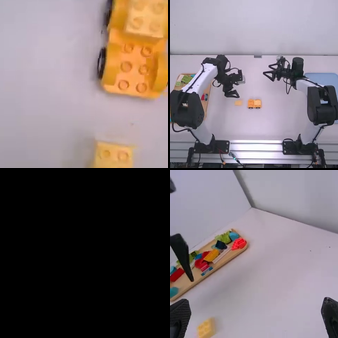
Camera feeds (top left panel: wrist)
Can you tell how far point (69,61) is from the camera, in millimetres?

251 mm

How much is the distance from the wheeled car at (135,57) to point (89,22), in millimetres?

55 mm

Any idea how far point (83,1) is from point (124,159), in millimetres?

144 mm

